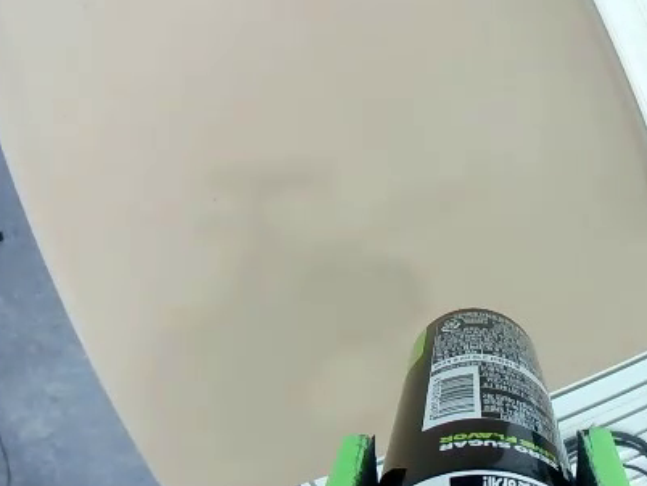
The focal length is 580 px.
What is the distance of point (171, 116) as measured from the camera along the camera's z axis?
0.449 metres

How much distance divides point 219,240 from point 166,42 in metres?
0.166

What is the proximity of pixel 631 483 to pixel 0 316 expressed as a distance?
161.0cm

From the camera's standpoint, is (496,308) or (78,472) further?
(78,472)

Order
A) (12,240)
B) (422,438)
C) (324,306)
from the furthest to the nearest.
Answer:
1. (12,240)
2. (324,306)
3. (422,438)

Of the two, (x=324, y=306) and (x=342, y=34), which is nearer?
(x=342, y=34)

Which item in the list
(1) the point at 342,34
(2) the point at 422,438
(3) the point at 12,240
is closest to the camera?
(2) the point at 422,438

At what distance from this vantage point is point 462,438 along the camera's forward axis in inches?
4.92

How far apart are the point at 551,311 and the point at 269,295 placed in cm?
22.3

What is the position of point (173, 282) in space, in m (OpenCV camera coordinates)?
(-0.124, 0.031, 0.470)

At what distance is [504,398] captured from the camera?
0.143 meters

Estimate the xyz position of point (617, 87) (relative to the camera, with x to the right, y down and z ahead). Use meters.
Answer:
(0.222, -0.123, 0.398)

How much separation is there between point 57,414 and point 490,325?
164.6 cm

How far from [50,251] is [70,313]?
57 millimetres

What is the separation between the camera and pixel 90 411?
150.8 centimetres

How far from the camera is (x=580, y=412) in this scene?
1.918 feet

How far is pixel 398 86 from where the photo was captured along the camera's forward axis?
422 mm

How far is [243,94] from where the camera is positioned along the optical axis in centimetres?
43.8

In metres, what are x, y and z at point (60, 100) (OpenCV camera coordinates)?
(-0.228, -0.124, 0.460)

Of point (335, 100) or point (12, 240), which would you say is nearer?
point (335, 100)

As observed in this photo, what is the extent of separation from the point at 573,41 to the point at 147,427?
1.591 ft

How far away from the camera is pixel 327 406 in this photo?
0.468 metres

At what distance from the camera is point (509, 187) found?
0.422 m
